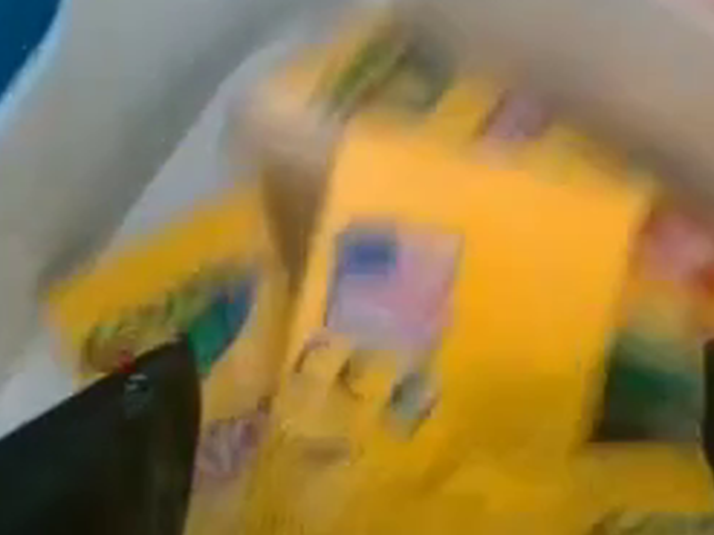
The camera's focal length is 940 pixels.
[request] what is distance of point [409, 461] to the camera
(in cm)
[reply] 10.6
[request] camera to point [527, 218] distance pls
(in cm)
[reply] 10.9
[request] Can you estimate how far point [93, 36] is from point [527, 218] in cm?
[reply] 5.7
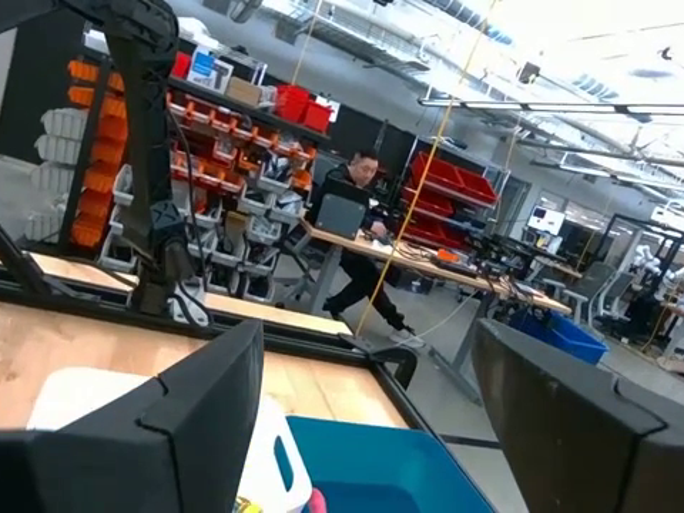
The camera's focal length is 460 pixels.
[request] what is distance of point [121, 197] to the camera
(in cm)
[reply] 201.8
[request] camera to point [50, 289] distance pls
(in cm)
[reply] 57.2
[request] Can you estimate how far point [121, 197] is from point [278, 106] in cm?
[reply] 83.1
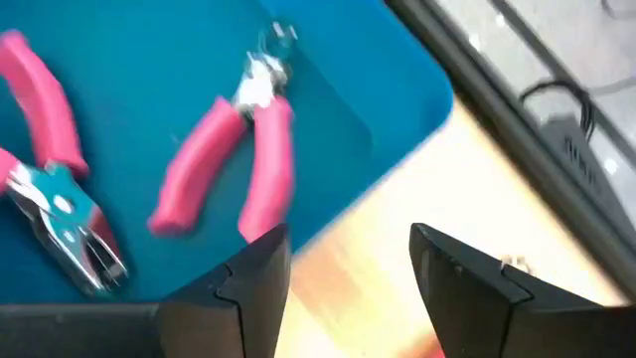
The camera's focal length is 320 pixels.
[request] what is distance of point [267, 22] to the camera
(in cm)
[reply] 20.0
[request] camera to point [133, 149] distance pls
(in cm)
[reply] 16.9
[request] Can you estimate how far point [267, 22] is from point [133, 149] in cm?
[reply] 11.0
